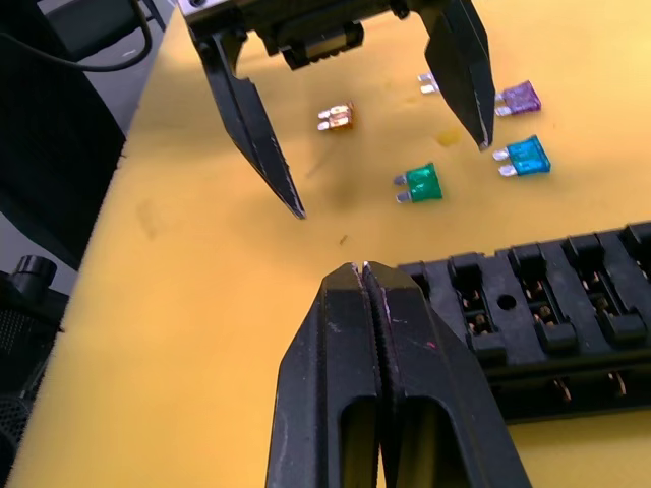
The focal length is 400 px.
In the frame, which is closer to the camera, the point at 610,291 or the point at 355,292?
the point at 355,292

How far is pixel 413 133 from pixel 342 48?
0.053 m

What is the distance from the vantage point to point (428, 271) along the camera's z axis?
121mm

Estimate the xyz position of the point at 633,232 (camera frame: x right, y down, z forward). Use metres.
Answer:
(0.086, -0.003, 0.109)

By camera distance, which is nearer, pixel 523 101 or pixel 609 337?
pixel 609 337

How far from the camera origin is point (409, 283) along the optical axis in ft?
0.280

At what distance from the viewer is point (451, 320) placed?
4.38 inches

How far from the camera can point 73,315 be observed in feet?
0.581

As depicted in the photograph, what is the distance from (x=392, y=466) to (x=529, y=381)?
5.8 cm

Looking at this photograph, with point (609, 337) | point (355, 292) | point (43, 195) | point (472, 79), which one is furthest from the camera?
point (43, 195)

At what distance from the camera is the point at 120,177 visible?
0.752 ft

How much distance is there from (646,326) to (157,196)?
0.681 feet

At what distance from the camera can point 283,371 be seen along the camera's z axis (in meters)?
0.065

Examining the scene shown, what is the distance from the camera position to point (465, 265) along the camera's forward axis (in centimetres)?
11.6

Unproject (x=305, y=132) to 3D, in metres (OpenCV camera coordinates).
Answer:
(-0.009, -0.059, 0.213)

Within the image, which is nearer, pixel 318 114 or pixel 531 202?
pixel 531 202

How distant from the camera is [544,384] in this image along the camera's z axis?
0.106 m

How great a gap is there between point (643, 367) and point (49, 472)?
0.616ft

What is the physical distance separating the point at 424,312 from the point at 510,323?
0.046 m

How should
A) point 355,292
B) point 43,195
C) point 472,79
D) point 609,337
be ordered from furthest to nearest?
1. point 43,195
2. point 472,79
3. point 609,337
4. point 355,292

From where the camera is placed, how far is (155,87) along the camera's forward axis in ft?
0.923

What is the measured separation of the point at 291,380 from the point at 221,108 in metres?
0.118

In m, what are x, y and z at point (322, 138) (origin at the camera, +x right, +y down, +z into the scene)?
(0.000, -0.054, 0.208)
